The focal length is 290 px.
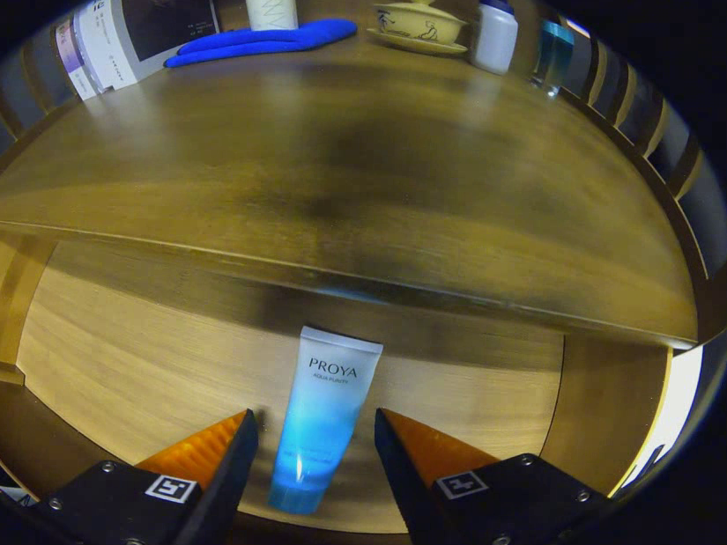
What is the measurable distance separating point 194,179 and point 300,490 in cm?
16.6

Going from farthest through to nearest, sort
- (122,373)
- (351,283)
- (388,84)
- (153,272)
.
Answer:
(153,272) → (122,373) → (388,84) → (351,283)

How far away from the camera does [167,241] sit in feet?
0.202

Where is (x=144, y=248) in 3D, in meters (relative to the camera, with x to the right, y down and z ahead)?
(-0.059, -0.009, 0.063)

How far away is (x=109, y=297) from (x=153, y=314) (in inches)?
2.02

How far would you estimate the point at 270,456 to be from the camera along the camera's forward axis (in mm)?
133

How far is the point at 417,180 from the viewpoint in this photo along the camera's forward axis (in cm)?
7.9

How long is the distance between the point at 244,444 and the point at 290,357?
0.228ft

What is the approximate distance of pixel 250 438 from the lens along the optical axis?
0.112 m

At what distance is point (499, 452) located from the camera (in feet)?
0.481

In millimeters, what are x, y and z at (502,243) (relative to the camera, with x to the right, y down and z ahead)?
(38, -9, 72)

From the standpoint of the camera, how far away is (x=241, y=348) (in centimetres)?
15.9

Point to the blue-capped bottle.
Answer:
(554, 55)

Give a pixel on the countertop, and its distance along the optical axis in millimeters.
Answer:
(337, 170), 78 millimeters

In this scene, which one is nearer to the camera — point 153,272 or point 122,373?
point 122,373

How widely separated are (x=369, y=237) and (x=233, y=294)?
0.138 m

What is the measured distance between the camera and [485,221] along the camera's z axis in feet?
0.244

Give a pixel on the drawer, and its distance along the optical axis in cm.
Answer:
[152, 362], 14.5 cm

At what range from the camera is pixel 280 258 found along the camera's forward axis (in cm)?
6.3

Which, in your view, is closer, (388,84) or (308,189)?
(308,189)
